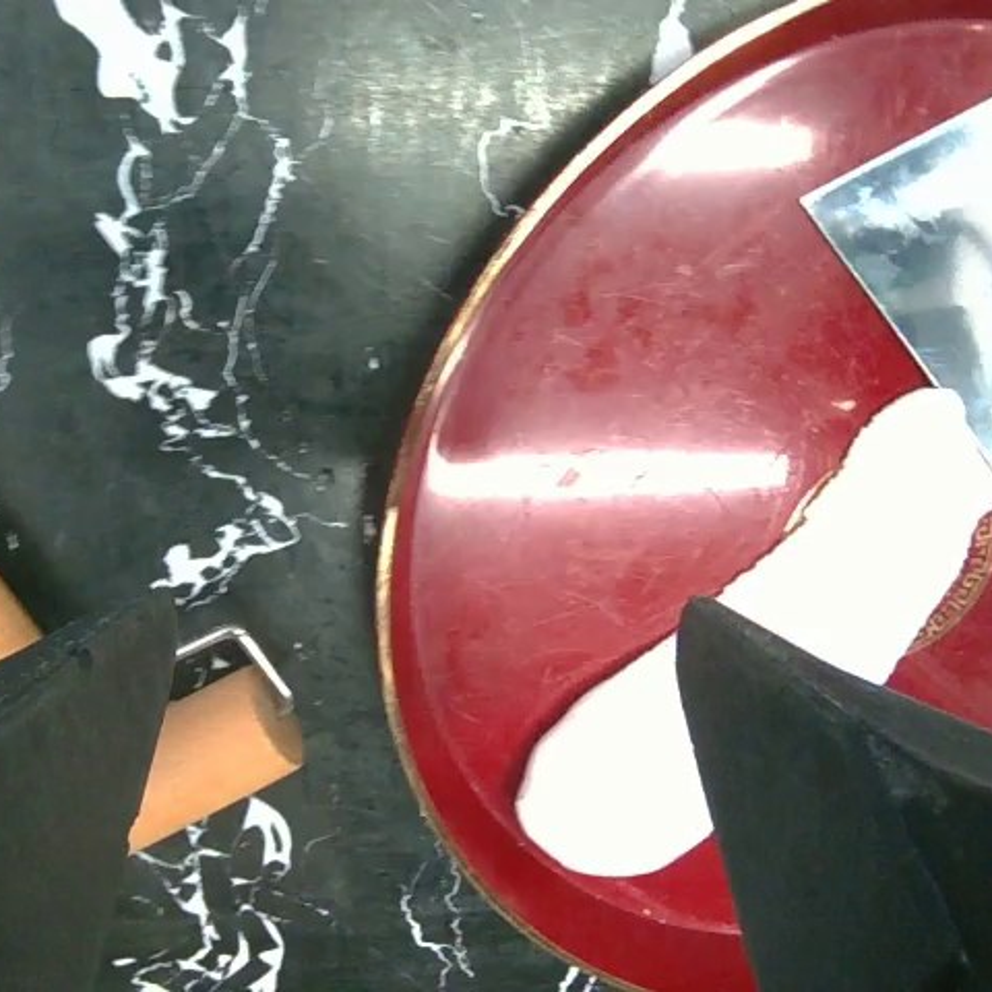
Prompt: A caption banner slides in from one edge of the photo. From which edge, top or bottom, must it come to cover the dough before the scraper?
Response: bottom

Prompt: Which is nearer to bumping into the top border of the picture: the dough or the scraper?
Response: the scraper

